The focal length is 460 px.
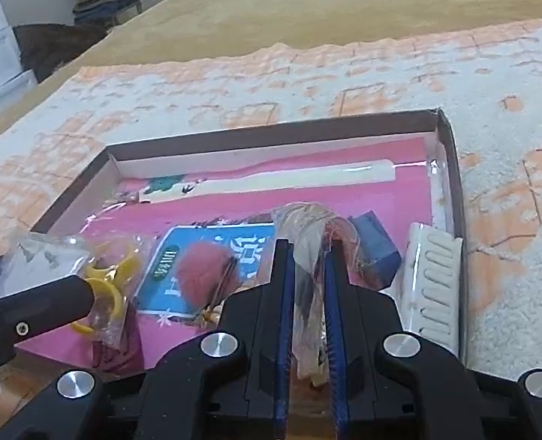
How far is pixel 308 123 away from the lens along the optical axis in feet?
1.137

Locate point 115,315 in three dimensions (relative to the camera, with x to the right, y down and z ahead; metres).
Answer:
(-0.091, 0.058, 0.257)

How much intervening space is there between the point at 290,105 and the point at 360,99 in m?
0.076

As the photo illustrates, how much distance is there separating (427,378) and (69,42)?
188.4 centimetres

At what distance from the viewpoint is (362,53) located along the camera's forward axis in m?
0.516

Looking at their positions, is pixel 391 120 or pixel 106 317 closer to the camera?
pixel 106 317

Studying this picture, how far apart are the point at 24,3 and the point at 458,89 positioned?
223.7 cm

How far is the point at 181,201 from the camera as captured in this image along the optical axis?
0.374 m

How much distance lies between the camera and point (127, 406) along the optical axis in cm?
7.5

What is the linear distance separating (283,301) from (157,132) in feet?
1.402

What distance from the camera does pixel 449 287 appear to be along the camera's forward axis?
7.44 inches

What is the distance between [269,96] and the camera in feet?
1.611

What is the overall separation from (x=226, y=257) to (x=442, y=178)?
0.511 ft

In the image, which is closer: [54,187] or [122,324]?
[122,324]

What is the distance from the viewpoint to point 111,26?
2.075 m

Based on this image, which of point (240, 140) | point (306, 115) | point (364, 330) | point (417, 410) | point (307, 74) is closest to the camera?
point (417, 410)

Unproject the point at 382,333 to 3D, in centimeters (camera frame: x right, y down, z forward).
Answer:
(2.2, 2.4, 9.1)

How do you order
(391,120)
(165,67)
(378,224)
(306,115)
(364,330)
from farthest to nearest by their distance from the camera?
(165,67) → (306,115) → (391,120) → (378,224) → (364,330)

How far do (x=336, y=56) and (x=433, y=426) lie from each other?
51.8 cm

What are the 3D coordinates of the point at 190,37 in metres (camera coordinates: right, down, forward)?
(-0.160, -0.344, 0.827)

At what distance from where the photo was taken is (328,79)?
0.474 meters

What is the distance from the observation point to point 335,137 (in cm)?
34.4

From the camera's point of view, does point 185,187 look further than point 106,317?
Yes
